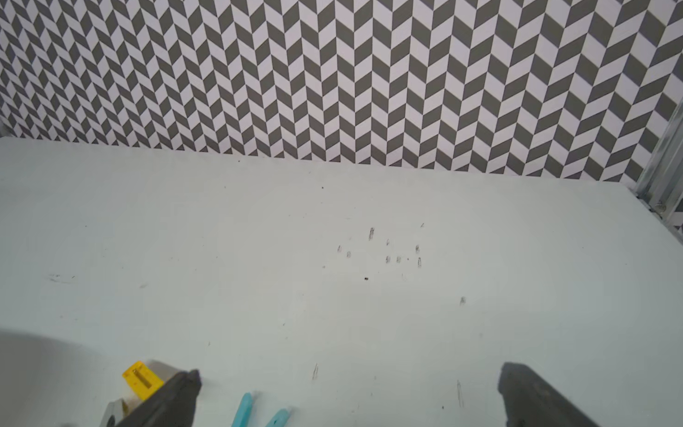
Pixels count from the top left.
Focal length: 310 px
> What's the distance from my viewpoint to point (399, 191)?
~42 centimeters
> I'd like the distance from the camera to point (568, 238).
~36 centimeters
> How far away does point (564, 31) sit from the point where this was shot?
~37 centimeters
